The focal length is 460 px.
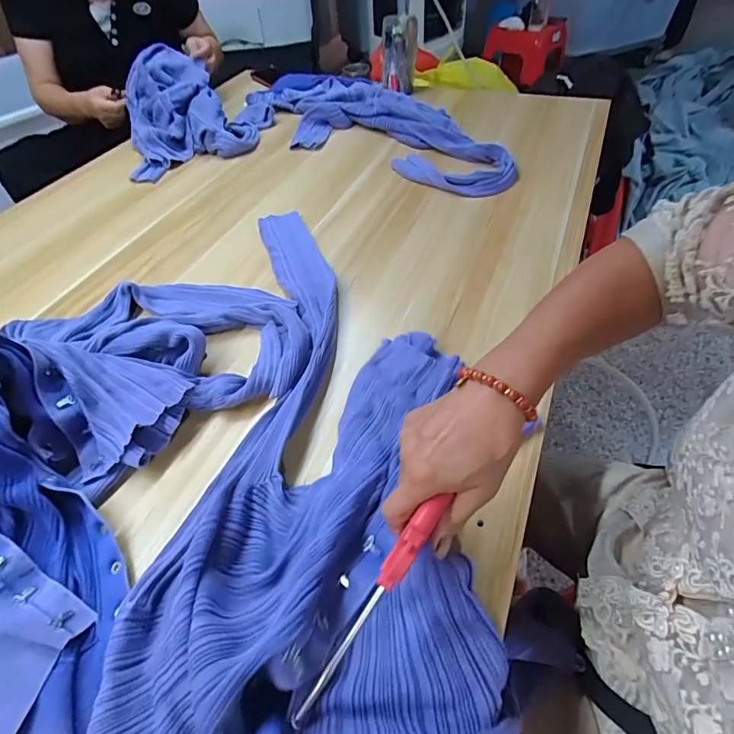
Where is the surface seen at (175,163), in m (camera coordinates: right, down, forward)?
(-0.387, -0.411, 0.922)

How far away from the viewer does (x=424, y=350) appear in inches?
21.14

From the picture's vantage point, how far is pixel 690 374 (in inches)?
52.32

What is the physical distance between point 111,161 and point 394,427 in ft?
2.922

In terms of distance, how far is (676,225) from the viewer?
1.082ft

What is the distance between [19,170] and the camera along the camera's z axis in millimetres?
1097

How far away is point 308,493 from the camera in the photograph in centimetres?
43.8

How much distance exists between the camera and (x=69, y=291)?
707mm

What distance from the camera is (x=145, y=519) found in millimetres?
444

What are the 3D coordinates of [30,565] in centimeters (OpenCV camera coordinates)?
(-29.0, 17.1, 39.3)

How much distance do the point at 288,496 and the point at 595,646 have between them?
31.3 centimetres

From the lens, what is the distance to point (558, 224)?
30.61 inches

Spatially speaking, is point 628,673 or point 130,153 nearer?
point 628,673

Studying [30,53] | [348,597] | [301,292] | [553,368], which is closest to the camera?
[553,368]

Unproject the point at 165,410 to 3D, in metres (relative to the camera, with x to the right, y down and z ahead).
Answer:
(-0.210, 0.045, 0.477)

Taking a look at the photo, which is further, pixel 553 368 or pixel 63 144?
pixel 63 144

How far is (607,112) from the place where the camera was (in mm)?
1084

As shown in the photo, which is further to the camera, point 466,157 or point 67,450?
point 466,157

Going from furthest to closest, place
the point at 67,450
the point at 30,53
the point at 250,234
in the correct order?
1. the point at 30,53
2. the point at 250,234
3. the point at 67,450

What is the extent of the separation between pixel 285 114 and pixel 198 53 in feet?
0.768

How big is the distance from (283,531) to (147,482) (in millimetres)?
162

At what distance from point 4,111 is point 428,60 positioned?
1247 millimetres

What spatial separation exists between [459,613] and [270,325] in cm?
38.0
